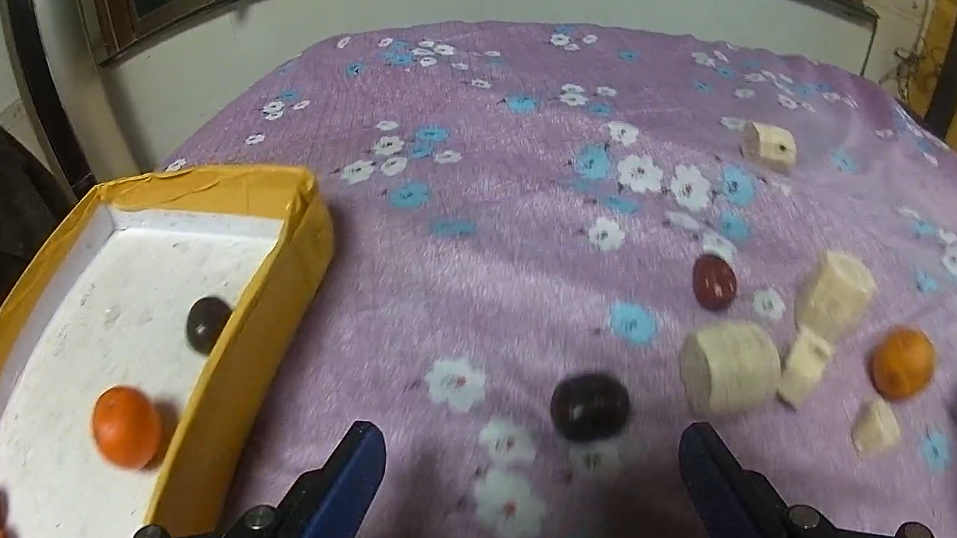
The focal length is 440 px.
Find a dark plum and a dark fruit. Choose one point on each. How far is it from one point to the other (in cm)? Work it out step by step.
Dark plum: pixel (589, 407), depth ≈ 13.1 cm
Dark fruit: pixel (206, 323), depth ≈ 14.8 cm
Difference across the image ≈ 15.6 cm
Depth difference = 14.8 − 13.1 = 1.7 cm
Straight-line distance = √(difference across the image² + depth difference²) = √(15.6² + 1.7²) = 15.7 cm
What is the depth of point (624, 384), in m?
0.154
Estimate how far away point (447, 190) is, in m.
0.231
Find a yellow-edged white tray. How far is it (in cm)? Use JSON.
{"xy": [265, 318], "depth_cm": 13.9}
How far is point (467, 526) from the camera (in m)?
0.121
